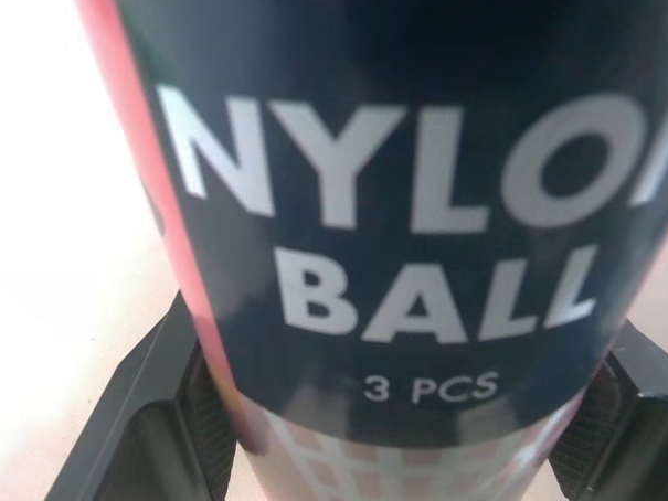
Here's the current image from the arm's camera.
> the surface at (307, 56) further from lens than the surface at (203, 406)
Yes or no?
No.
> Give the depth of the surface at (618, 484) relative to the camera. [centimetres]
Around 5.9 centimeters.
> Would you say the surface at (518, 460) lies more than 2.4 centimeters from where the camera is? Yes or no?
Yes.
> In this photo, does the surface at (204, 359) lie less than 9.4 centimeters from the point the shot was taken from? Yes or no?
Yes.
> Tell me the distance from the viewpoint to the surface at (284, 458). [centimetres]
Around 5.9 centimeters.
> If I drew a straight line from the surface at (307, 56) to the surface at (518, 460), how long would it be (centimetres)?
Around 5.7 centimeters.
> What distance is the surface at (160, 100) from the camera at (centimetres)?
Around 4.1 centimeters.
